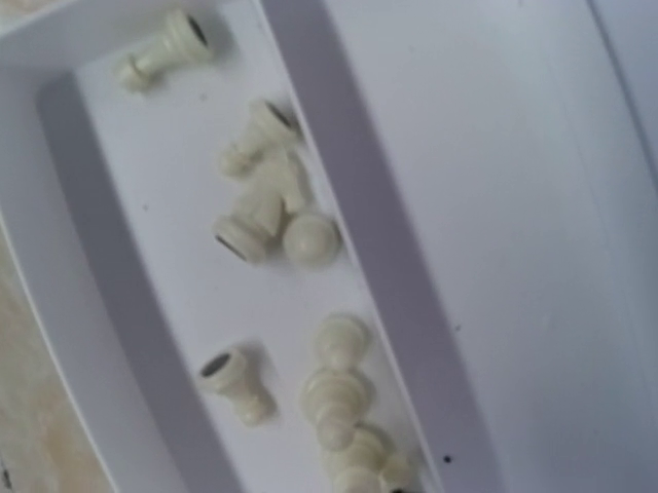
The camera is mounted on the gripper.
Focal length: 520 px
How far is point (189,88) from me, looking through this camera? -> ~6.0 in
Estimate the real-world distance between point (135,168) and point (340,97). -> ~2.6 in
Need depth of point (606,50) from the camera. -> ~6.0 in
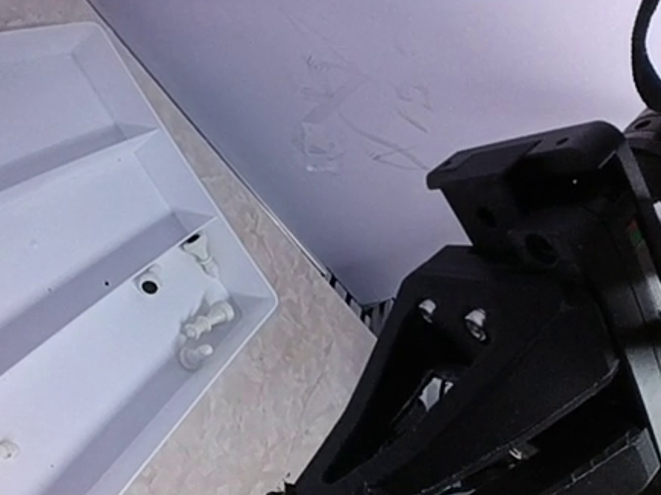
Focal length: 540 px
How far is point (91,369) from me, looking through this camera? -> ~11.2 in
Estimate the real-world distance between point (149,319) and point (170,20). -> ~13.0 in
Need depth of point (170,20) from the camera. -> ~19.9 in
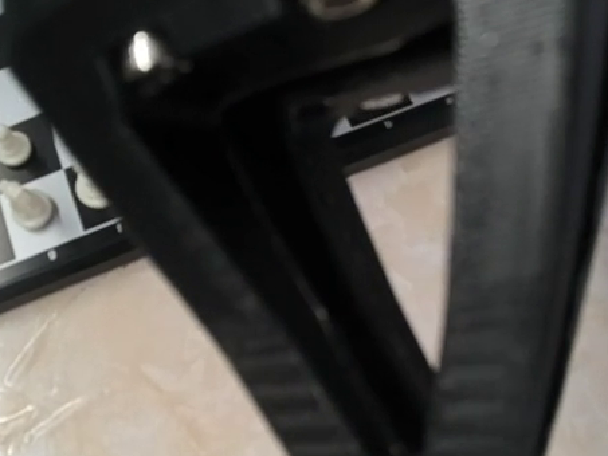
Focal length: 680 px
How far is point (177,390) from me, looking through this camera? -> ~11.1 in
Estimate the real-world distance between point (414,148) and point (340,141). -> ~1.5 in
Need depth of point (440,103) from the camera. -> ~12.2 in
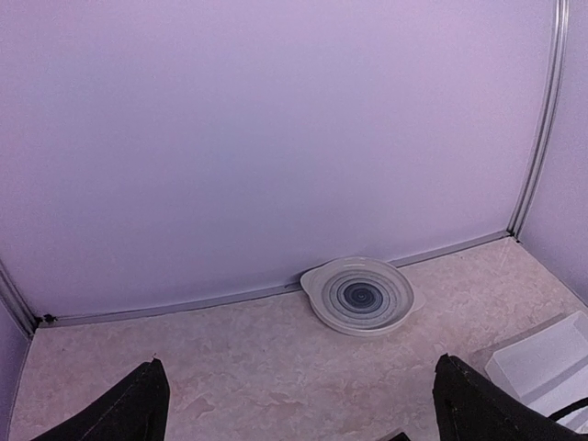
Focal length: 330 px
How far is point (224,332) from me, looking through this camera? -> ~19.8 in
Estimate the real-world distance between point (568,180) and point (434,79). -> ~17.5 in
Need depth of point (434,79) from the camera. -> ~19.1 in
